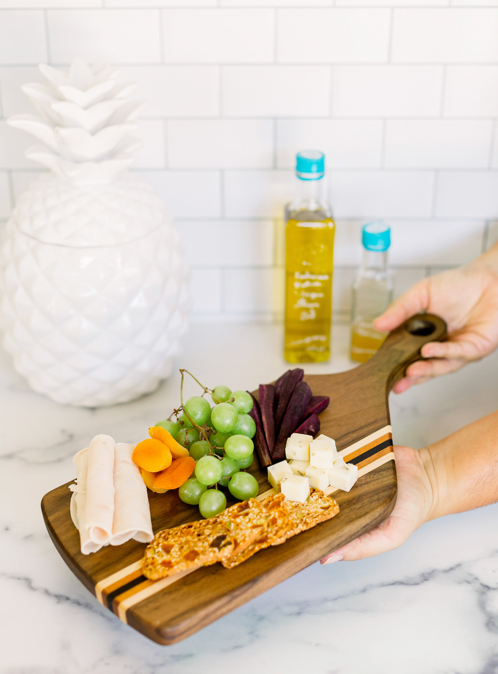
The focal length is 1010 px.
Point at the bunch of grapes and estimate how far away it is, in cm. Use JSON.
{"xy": [216, 447], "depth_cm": 95.5}
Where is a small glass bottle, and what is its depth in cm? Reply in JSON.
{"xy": [308, 263], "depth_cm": 119.5}
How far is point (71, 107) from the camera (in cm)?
101.1
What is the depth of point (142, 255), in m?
1.071
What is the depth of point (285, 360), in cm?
127.5
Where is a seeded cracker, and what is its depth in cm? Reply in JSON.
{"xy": [204, 540], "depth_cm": 86.1}
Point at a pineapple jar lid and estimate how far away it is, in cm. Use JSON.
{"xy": [84, 161], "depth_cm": 105.9}
